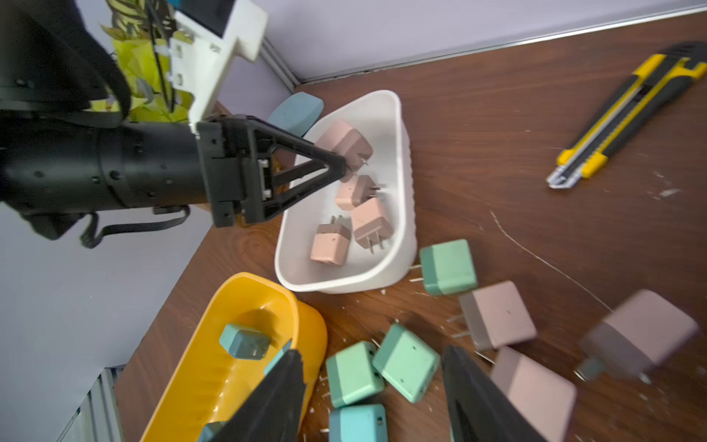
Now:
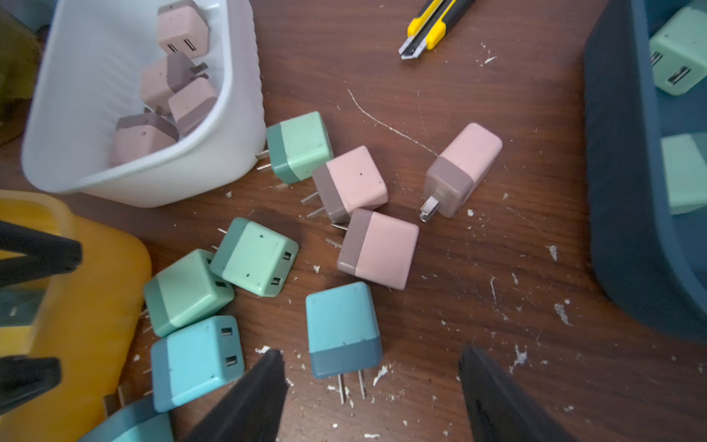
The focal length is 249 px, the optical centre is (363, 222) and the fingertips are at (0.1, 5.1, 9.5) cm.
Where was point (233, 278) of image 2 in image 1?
[390, 378]
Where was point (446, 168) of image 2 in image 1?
[614, 339]
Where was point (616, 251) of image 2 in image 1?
out of view
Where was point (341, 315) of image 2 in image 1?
out of view
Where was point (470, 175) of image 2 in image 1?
[648, 355]
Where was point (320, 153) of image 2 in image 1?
[467, 280]
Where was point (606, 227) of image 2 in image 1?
out of view
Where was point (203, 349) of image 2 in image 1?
[365, 433]
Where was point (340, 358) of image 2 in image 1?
out of view
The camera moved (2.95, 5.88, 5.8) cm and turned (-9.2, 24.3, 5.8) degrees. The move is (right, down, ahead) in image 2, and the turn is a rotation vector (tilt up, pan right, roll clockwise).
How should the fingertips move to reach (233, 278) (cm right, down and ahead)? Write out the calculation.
Match in image 1: (390, 378)
Lens distortion: small
Without the rotation = (390, 378) rotated by (9.2, -24.3, -5.8) degrees = (297, 333)
Shift in x = 297 - 233 = 64 px
Pixels from centre = 297 - 363 = -66 px
Depth = (focal length * move right - pixels from centre * move ahead) / shift = (249 * 2.95 - (-66) * 5.8) / 64 = (734.55 - (-382.8)) / 64 = 1117.35 / 64 = 17.5 cm
Right of the camera ≈ -9.3 cm
Down from the camera ≈ 3.7 cm
Offset = (right, down, depth) - fingertips = (-9.3, 3.7, 17.5) - (0.1, 5.1, 9.5) = (-9.4, -1.4, 8.0) cm
Would closing now pinch that exact spot? no
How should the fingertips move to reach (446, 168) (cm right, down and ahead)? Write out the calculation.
Match in image 1: (614, 339)
Lens distortion: small, but non-square pixels can throw off triangulation
Depth ≈ 16.4 cm
Right of the camera ≈ 5.4 cm
Down from the camera ≈ -3.3 cm
Offset = (right, down, depth) - fingertips = (5.4, -3.3, 16.4) - (0.1, 5.1, 9.5) = (5.3, -8.4, 6.9) cm
Would closing now pinch that exact spot? no
